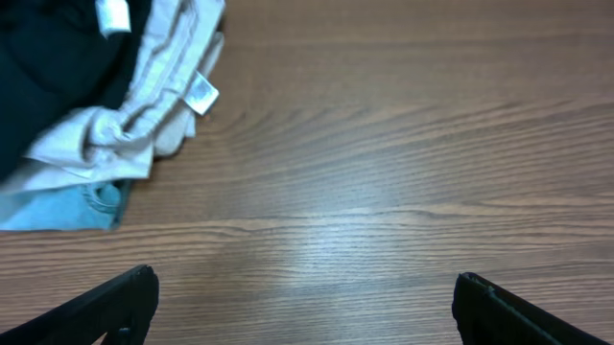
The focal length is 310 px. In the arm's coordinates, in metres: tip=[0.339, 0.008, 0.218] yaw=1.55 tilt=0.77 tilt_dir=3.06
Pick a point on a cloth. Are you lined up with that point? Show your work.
Cloth: pixel (86, 206)
Where the gripper would land if lowered straight down: (291, 277)
Offset right in the image ≈ -0.180 m
Offset up in the image ≈ 0.056 m
Image right, in the arm's axes = (cos(yaw), sin(yaw)) = (cos(1.55), sin(1.55)) = (0.021, 1.000)
Image up, in the arm's axes = (-sin(yaw), cos(yaw)) = (-1.000, 0.021)
Move = offset right * image right + offset up * image up = -0.180 * (0.021, 1.000) + 0.056 * (-1.000, 0.021) = (-0.060, -0.179) m
Target = tip + move = (0.339, 0.008) + (-0.060, -0.179) = (0.279, -0.171) m
Length of the move = sqrt((-0.060)^2 + (-0.179)^2) = 0.189 m
Lined up (within 0.02 m)? 0.189 >= 0.02, so no
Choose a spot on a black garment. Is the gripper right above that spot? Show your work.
Black garment: pixel (67, 67)
Where the gripper would land if lowered straight down: (291, 277)
Offset right in the image ≈ -0.187 m
Offset up in the image ≈ 0.159 m
Image right, in the arm's axes = (cos(yaw), sin(yaw)) = (cos(1.55), sin(1.55)) = (0.021, 1.000)
Image up, in the arm's axes = (-sin(yaw), cos(yaw)) = (-1.000, 0.021)
Move = offset right * image right + offset up * image up = -0.187 * (0.021, 1.000) + 0.159 * (-1.000, 0.021) = (-0.163, -0.184) m
Target = tip + move = (0.339, 0.008) + (-0.163, -0.184) = (0.176, -0.176) m
Length of the move = sqrt((-0.163)^2 + (-0.184)^2) = 0.246 m
Lined up (within 0.02 m)? 0.246 >= 0.02, so no
